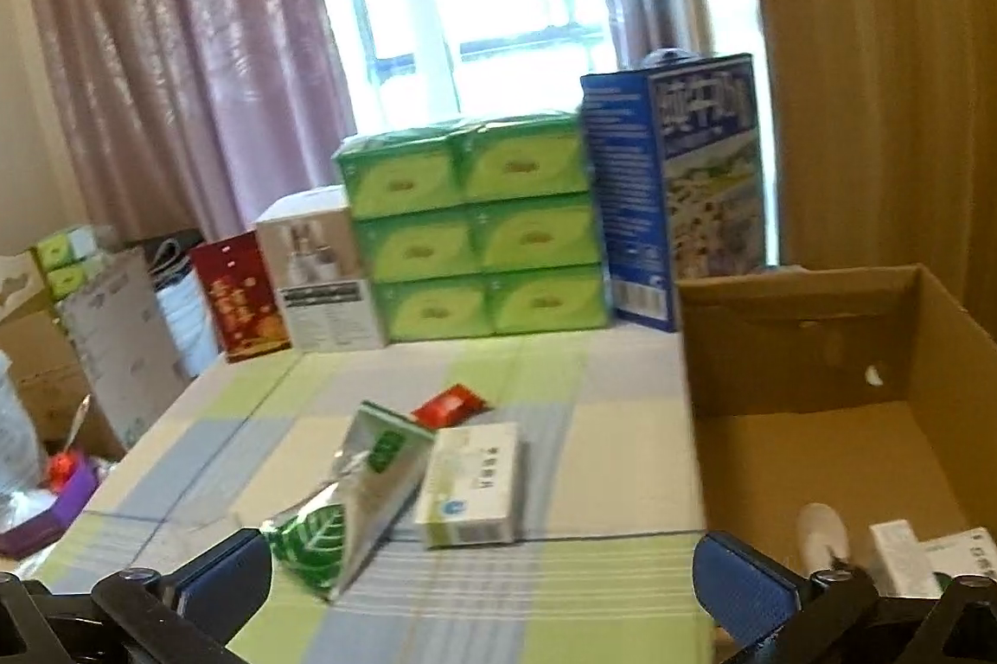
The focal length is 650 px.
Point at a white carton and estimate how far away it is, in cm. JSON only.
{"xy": [467, 506], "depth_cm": 47.3}
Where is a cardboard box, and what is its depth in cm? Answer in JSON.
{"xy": [856, 392], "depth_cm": 49.5}
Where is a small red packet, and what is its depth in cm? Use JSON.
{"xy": [457, 404], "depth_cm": 61.4}
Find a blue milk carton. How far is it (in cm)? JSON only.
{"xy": [668, 135], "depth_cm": 59.2}
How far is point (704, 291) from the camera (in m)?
0.481
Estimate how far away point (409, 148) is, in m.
0.647
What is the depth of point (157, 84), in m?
1.557
